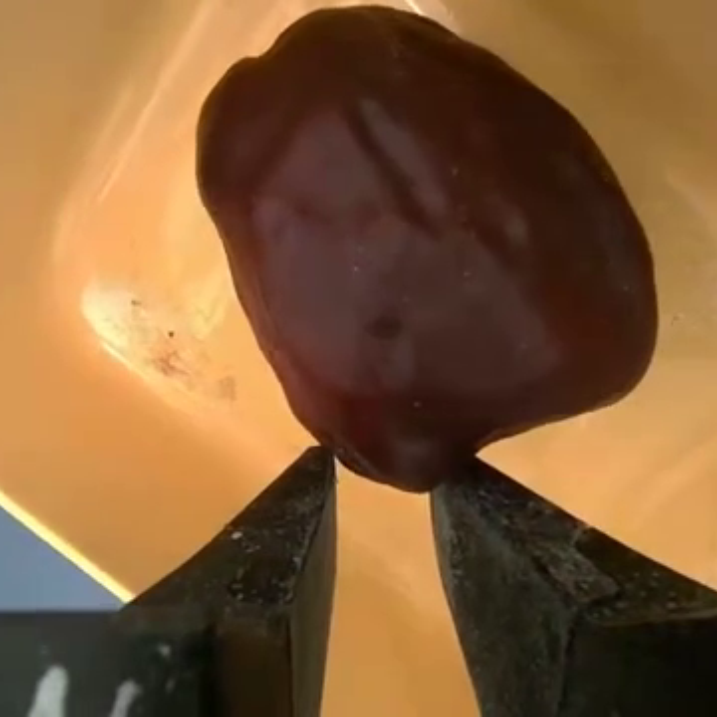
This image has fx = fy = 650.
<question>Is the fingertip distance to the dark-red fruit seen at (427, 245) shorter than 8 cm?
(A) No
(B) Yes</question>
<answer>(B) Yes</answer>
